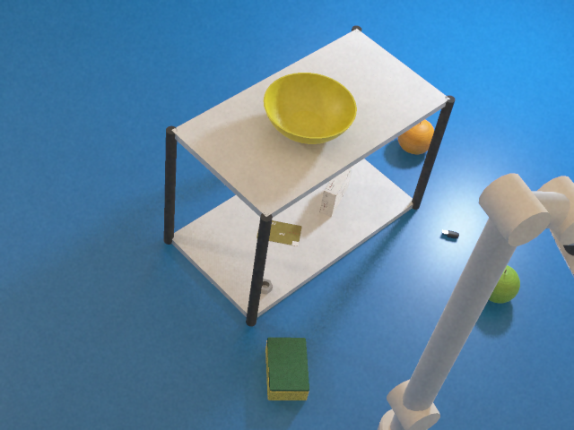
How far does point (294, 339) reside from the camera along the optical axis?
178.9 centimetres

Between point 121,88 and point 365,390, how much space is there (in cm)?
91.1

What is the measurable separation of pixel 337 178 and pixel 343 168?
0.296 metres

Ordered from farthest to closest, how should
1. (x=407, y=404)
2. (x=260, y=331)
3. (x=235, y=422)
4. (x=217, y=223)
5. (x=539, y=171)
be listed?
(x=539, y=171) > (x=217, y=223) > (x=260, y=331) > (x=235, y=422) > (x=407, y=404)

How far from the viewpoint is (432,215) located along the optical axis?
207.1cm

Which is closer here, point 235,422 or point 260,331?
point 235,422

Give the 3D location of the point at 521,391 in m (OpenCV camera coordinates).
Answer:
(0.438, 0.331, 1.816)

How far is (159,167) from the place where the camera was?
2.074 metres

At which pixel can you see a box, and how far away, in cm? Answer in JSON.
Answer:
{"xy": [334, 192], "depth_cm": 197.1}

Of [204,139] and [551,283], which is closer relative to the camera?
[204,139]

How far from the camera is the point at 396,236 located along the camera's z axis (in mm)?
2022

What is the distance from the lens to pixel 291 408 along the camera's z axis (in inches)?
68.59

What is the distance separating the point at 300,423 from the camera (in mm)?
1725

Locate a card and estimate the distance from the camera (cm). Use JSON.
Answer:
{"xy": [284, 233], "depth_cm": 197.7}

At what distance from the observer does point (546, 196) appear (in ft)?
4.193

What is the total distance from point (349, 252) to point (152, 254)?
0.398 m

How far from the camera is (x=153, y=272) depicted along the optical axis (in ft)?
6.225

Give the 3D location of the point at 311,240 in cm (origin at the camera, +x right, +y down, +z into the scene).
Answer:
(5.0, 5.2, 197.3)

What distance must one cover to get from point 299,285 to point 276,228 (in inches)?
5.60
